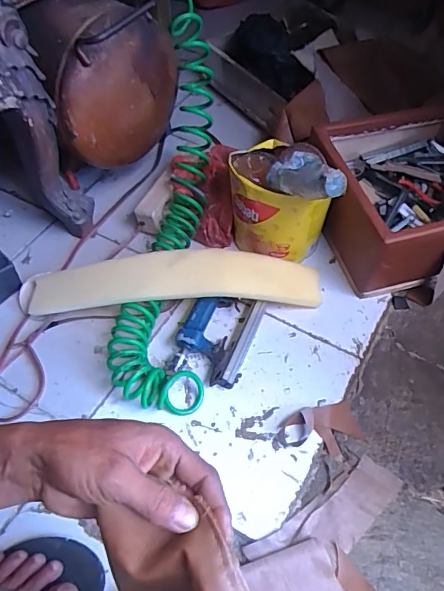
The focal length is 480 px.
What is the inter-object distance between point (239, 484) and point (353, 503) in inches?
5.77

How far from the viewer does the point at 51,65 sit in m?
0.642

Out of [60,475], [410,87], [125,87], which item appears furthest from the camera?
[410,87]

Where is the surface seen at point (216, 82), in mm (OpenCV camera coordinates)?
(-10, -454, 1027)

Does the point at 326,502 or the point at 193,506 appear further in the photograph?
the point at 326,502

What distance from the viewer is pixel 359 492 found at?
609 millimetres

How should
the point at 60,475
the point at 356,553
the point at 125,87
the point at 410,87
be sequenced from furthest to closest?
the point at 410,87
the point at 125,87
the point at 356,553
the point at 60,475

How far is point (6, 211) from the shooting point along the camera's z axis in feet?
2.880

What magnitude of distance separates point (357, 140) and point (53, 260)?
0.568 metres

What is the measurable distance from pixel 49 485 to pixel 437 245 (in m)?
0.598

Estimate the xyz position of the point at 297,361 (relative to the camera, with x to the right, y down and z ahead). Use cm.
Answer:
(11.3, 10.0, 70.9)

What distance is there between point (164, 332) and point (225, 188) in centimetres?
28.0

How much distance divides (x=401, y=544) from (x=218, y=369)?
12.54 inches

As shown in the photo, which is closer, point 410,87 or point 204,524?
point 204,524

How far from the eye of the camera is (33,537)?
0.576 m

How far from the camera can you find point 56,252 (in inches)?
32.89

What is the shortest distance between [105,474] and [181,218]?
55.6 centimetres

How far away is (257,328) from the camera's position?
0.721 m

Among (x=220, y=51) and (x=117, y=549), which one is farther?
(x=220, y=51)

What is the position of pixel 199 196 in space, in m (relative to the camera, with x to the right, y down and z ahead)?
(-0.036, -0.167, 0.811)

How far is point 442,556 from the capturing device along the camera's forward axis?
0.560 metres

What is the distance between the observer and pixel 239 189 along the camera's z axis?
0.737m

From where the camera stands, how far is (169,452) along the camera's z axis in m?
0.338
